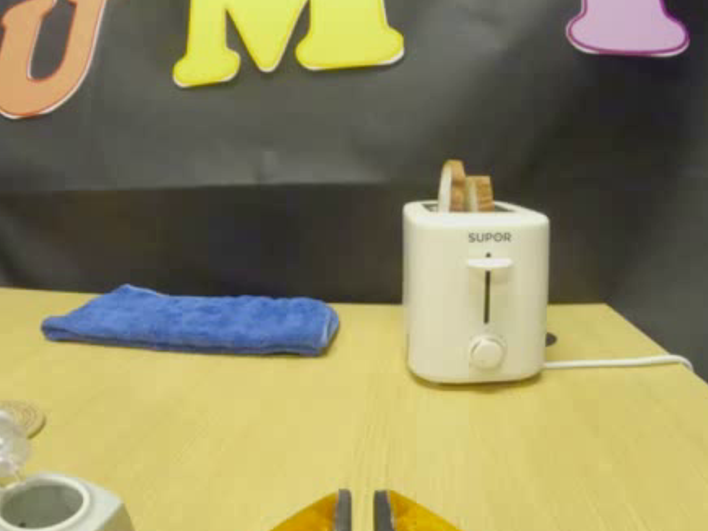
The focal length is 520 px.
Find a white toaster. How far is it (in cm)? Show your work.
Pixel: (476, 253)
Opposite edges: (402, 292), (547, 292)
Span in pixels = 547 - 402 = 145 px
Actual span ≈ 12.7 cm
Distance from the camera = focal length × actual span / span in pixels = 520 × 12.7 / 145 = 45.5 cm
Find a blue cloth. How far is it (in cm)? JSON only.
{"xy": [144, 318], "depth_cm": 58.1}
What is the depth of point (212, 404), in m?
0.414
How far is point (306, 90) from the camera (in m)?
0.655
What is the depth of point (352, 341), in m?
0.580
